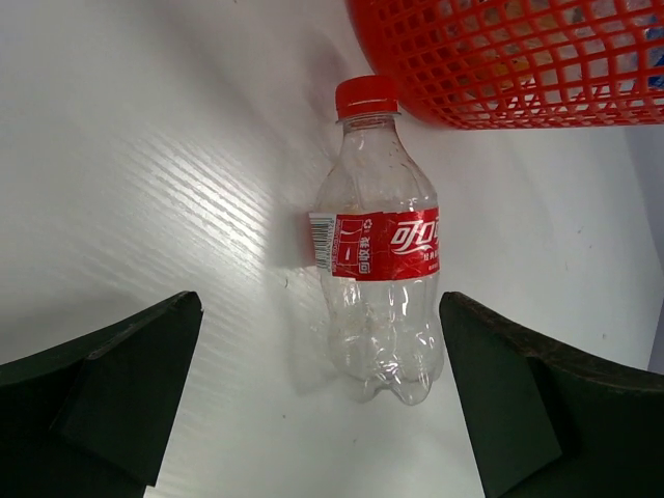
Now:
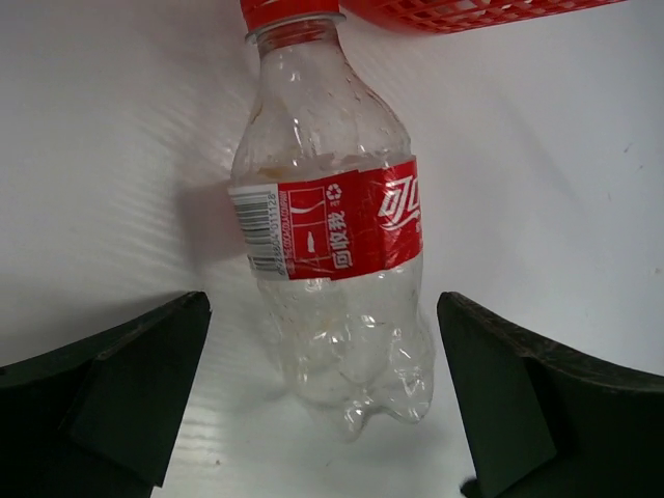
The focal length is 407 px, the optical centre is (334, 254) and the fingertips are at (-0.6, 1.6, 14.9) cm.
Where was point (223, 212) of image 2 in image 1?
[306, 230]
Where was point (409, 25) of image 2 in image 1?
[444, 122]
